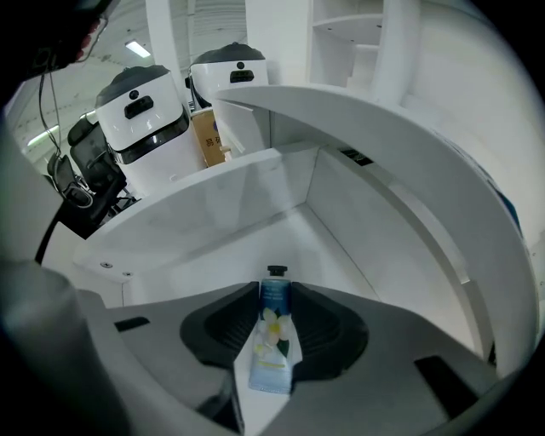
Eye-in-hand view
Query: Which is closest to the camera between pixel x=309, y=252 and pixel x=259, y=175?
Result: Pixel x=259, y=175 is nearer the lens.
Query: Determine the distance from pixel x=259, y=175 to pixel x=269, y=204. I need it in m.
Result: Looks like 0.040 meters.
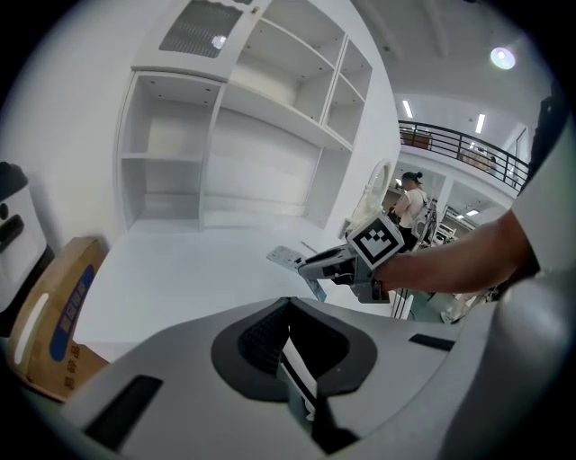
Query: Which is closest to the camera between the tube located at x=283, y=260 and pixel x=355, y=259?
Result: Pixel x=355, y=259 is nearer the lens.
Query: Determine the distance from the tube located at x=283, y=260 to pixel x=327, y=187. I need it in m.
Result: Looks like 0.608 meters.
